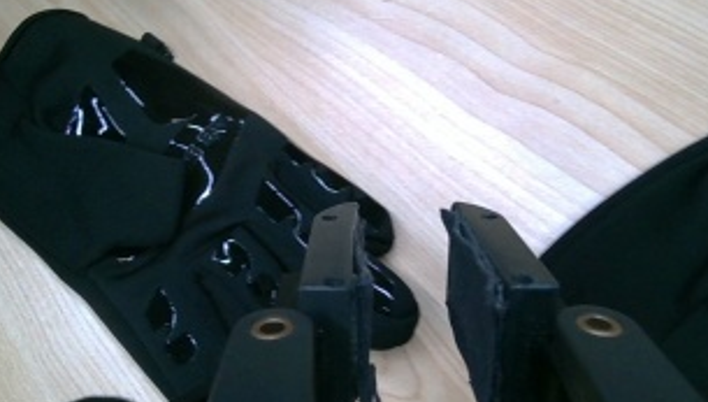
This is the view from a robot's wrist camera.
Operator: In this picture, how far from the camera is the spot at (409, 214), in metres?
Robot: I'd say 0.192 m.
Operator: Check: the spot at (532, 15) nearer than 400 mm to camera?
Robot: Yes.
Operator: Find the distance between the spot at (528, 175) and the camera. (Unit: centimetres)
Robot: 19.2 cm or so.
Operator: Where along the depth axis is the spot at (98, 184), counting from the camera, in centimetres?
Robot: The camera is 19.3 cm from the spot at (98, 184).
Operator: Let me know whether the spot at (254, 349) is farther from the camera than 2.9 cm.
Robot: Yes.
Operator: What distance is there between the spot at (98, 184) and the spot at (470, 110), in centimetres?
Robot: It's about 14.9 cm.
